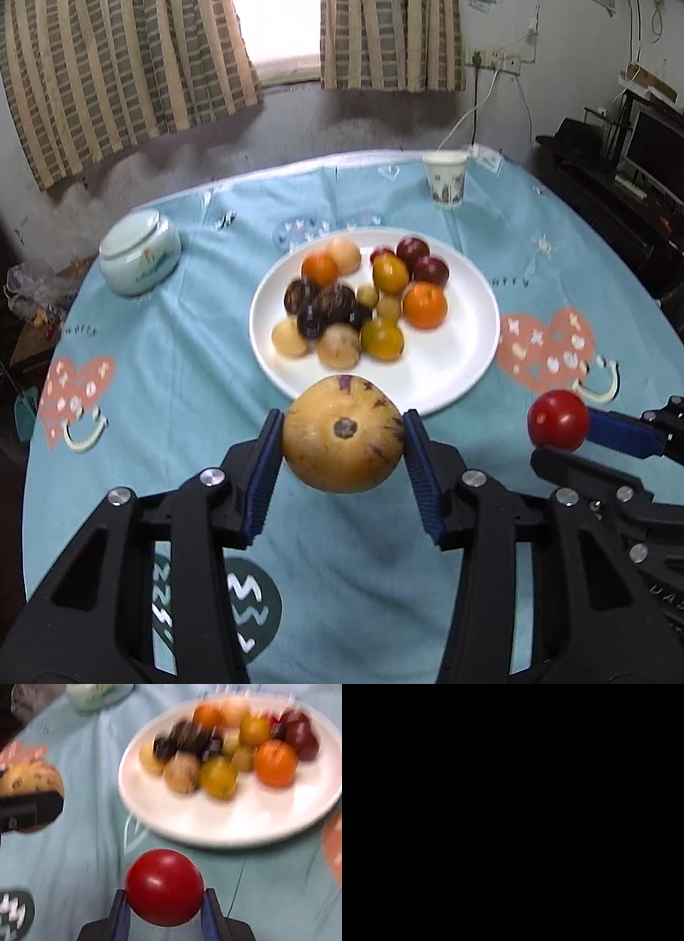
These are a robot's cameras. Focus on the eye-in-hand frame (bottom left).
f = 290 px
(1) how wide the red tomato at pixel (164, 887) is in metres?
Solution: 0.032m
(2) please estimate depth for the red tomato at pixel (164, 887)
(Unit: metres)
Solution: 0.108m
